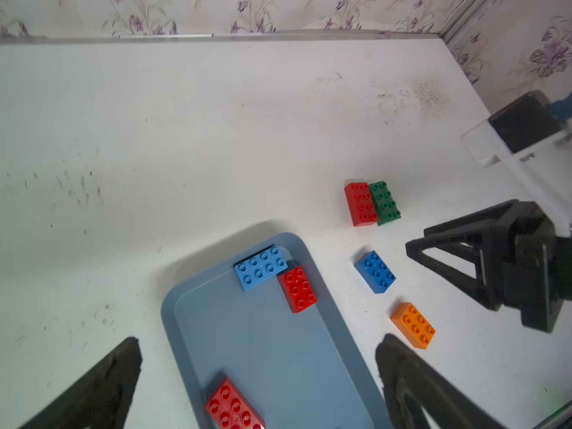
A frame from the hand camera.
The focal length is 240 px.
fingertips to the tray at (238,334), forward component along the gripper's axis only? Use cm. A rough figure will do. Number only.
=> 14
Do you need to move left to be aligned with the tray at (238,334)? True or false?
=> true
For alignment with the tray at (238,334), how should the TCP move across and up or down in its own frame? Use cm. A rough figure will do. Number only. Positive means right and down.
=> (-3, 18)
